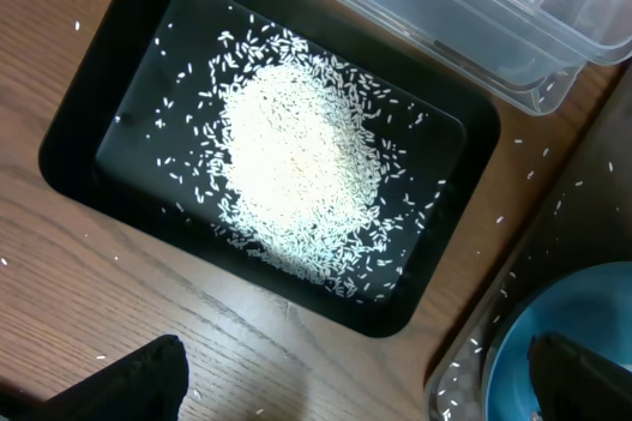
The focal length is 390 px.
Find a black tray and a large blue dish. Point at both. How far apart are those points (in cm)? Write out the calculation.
Black tray: pixel (97, 168), depth: about 28.8 cm
Large blue dish: pixel (631, 310), depth: about 31.7 cm
Gap across the image: about 43.4 cm
Depth gap = 31.7 - 28.8 = 2.9 cm
Straight-line distance = sqrt(gap across the image^2 + depth gap^2) = sqrt(43.4^2 + 2.9^2) = 43.5 cm
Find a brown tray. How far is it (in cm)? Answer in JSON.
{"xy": [623, 220], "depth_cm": 31.9}
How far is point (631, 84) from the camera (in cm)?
31.4
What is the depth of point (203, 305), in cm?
30.1
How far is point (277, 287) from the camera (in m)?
0.294
